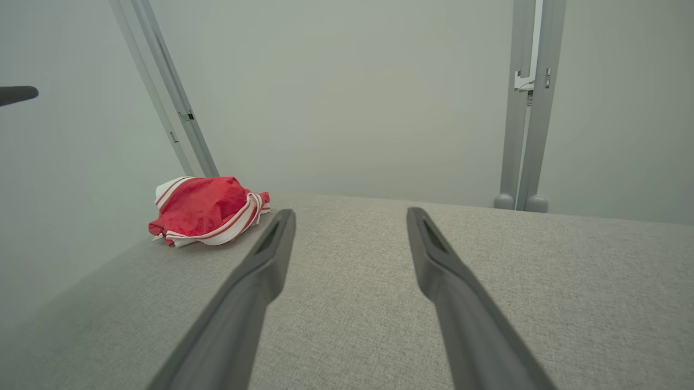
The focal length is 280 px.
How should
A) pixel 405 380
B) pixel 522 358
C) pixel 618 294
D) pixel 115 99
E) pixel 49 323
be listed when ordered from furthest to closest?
1. pixel 115 99
2. pixel 49 323
3. pixel 618 294
4. pixel 405 380
5. pixel 522 358

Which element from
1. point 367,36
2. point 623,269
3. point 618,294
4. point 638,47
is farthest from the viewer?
point 367,36

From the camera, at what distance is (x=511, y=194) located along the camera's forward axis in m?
0.640

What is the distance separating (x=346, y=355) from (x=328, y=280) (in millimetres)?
87

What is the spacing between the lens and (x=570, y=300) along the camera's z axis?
233 millimetres

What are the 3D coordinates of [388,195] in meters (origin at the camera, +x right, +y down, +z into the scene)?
(0.114, 0.002, 0.782)

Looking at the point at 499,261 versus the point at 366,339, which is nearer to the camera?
the point at 366,339

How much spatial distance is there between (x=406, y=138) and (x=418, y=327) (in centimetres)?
52.0

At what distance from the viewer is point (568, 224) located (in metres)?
0.328

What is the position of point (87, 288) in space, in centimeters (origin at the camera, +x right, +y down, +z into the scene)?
(-37.4, 13.6, 38.0)

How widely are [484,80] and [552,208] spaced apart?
0.319 m

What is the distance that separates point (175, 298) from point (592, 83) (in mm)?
735

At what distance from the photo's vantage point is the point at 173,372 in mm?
53

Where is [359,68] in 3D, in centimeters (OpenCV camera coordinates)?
(3.0, -29.6, 65.0)

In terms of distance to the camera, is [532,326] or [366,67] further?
[366,67]

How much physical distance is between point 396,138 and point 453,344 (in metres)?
0.658

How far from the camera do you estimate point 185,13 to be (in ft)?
2.540

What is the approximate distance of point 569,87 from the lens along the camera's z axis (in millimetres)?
506

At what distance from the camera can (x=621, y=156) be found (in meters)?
0.516

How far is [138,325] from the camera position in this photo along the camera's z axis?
0.294 meters

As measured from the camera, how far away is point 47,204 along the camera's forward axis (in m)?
0.599

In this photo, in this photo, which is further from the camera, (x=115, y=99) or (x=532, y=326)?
(x=115, y=99)

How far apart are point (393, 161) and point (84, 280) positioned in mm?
653
